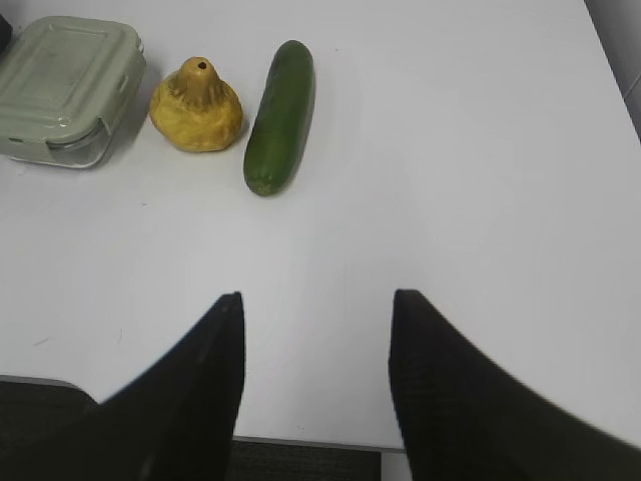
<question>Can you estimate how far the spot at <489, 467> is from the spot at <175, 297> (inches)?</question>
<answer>About 12.7 in apart.</answer>
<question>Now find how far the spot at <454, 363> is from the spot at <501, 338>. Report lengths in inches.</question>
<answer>About 11.5 in apart.</answer>
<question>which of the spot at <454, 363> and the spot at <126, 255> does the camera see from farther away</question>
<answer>the spot at <126, 255></answer>
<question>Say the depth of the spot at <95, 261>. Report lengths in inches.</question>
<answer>It's 14.5 in away.</answer>
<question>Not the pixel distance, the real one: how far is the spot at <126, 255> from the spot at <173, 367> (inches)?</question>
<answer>Roughly 12.4 in in a straight line.</answer>
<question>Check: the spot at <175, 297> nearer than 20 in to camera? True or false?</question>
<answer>true</answer>
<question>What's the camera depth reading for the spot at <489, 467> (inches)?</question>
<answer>Approximately 2.4 in.</answer>
